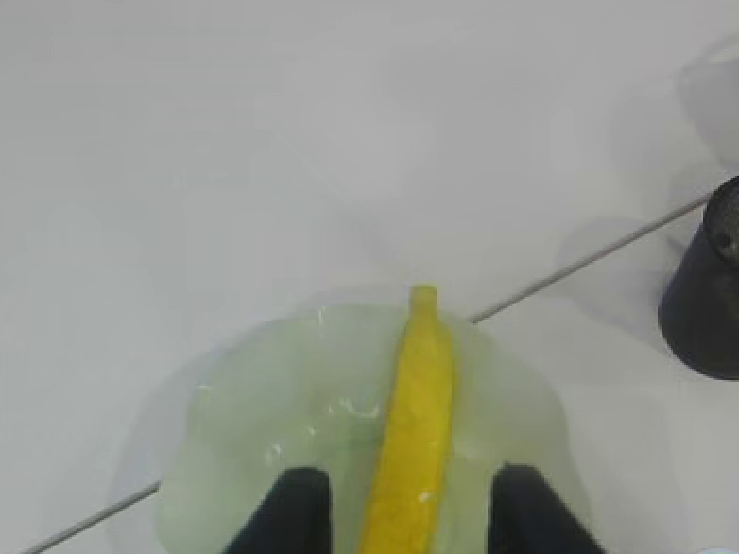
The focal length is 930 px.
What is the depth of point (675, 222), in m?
0.635
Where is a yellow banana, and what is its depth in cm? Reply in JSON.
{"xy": [405, 492], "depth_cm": 49.3}
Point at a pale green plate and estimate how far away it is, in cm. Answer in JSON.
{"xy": [297, 396], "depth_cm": 53.4}
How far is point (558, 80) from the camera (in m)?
0.702
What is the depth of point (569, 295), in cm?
60.2
